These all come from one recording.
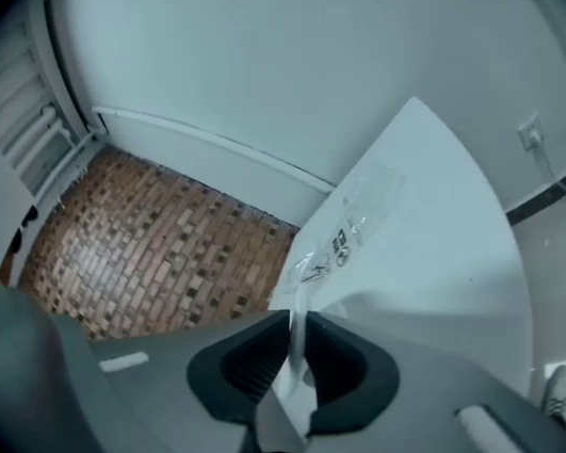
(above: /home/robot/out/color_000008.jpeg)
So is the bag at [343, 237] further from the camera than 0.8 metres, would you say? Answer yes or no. no
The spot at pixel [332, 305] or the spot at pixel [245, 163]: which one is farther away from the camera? the spot at pixel [245, 163]
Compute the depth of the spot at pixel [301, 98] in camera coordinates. 0.405 metres
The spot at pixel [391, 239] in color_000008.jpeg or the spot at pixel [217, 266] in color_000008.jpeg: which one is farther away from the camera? the spot at pixel [217, 266] in color_000008.jpeg
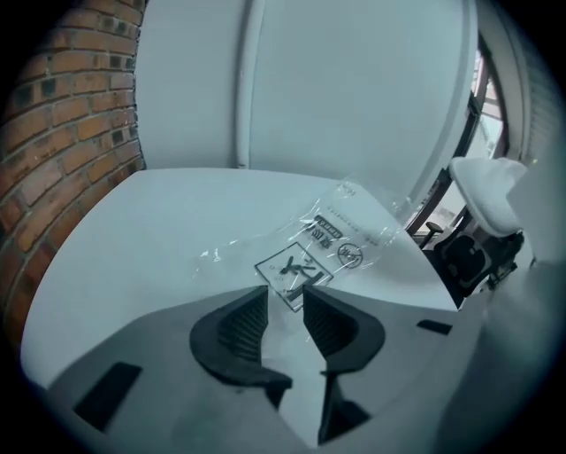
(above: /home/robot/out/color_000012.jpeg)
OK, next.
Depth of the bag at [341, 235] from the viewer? 0.232 metres
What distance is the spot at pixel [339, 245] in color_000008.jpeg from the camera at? 0.322 metres
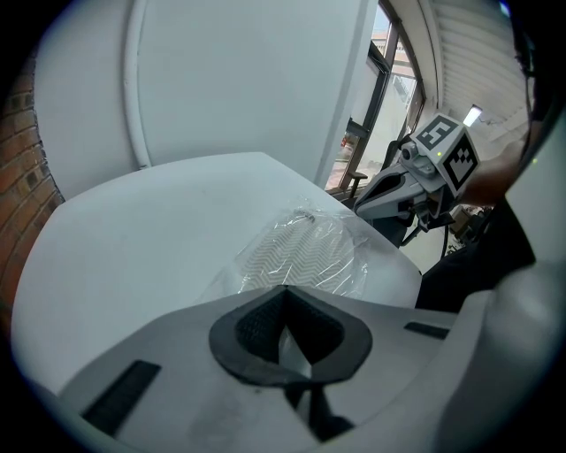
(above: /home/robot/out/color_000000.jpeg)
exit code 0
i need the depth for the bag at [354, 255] 0.170 metres
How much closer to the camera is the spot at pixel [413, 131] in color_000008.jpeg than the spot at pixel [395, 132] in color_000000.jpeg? 1.576 metres
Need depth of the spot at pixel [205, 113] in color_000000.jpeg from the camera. 0.336 metres
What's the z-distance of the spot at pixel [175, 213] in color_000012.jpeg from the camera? 0.201 metres
